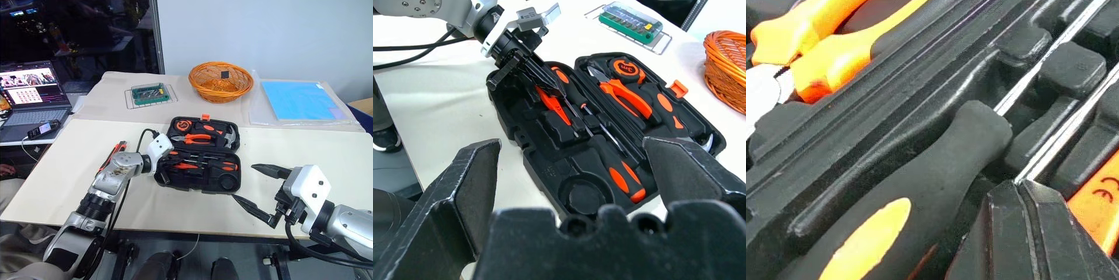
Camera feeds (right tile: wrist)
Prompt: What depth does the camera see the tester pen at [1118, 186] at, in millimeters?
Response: 95

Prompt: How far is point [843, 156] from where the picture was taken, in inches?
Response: 4.1

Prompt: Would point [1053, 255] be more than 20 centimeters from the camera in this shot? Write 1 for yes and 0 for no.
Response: 0

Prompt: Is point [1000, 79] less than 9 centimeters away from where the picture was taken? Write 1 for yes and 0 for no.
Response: 0

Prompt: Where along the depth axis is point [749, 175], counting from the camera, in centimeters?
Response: 10.4

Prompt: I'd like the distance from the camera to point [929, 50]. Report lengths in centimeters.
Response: 12.6

